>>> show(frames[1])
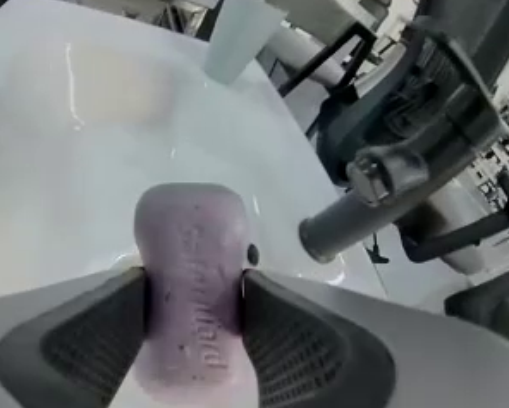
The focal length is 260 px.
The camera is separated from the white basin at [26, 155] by 13.8 cm.
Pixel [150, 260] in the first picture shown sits 10.3 cm from the camera.
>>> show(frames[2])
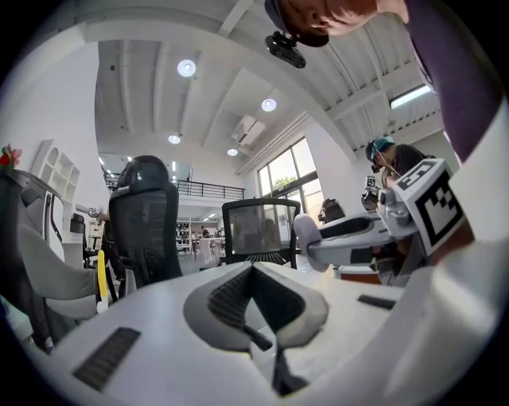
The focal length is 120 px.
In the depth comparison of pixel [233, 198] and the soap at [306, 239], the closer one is the soap at [306, 239].
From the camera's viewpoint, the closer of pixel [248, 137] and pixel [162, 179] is pixel [162, 179].
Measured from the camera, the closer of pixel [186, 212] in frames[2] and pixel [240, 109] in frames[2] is pixel [240, 109] in frames[2].
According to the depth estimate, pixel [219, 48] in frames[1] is 28.6 cm from the camera.
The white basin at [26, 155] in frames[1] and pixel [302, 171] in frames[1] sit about 26.5 cm from each other.
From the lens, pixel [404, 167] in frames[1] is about 11.6 cm away.
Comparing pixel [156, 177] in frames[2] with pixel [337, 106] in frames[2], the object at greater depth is pixel [337, 106] in frames[2].
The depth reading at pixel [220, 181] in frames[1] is 23.1 cm.
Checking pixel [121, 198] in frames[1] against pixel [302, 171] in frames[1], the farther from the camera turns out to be pixel [302, 171] in frames[1].
